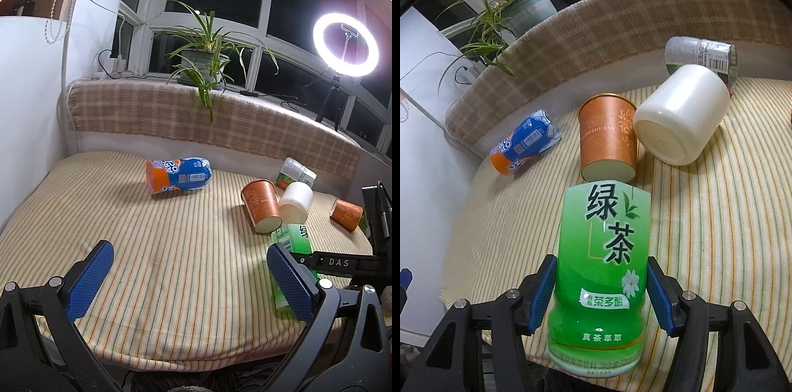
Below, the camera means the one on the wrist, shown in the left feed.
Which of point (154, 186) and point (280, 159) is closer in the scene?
point (154, 186)

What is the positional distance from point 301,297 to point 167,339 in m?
0.163

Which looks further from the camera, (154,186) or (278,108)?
(278,108)

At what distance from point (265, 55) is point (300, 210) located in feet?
3.589

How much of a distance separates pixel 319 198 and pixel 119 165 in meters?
0.561

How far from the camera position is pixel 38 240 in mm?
203

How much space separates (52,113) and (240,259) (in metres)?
0.536

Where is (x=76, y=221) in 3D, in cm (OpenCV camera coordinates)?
(-19.2, 4.4, 25.4)

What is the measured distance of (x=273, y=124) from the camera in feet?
1.352

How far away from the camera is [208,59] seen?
411 millimetres

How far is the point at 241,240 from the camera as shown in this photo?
0.298m

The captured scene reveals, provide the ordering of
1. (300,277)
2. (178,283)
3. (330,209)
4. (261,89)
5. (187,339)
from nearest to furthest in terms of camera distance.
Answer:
1. (300,277)
2. (187,339)
3. (178,283)
4. (330,209)
5. (261,89)

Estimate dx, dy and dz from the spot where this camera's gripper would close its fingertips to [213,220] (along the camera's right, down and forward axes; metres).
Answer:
(0.037, 0.012, 0.195)

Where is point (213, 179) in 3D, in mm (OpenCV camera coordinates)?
(41, -40, 438)

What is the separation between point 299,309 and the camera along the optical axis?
64 millimetres

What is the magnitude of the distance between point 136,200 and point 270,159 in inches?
14.19

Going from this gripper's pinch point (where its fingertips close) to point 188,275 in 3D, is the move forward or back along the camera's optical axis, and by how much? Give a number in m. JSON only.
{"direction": "forward", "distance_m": 0.100}

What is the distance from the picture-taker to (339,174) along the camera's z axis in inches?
19.31

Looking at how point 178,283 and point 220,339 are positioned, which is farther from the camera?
point 178,283

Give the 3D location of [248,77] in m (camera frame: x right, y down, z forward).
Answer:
(0.337, -0.734, 0.961)

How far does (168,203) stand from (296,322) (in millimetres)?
295

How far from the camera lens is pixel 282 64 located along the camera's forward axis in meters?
0.885

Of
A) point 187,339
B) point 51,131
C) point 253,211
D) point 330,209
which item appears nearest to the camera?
point 187,339

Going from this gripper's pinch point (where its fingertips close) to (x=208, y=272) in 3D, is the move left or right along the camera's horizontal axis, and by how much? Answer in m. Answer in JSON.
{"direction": "right", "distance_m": 0.025}

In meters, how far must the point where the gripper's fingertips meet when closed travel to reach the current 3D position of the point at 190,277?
0.124

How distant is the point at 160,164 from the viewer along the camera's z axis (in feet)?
1.064

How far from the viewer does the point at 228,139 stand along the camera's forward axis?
1.454ft
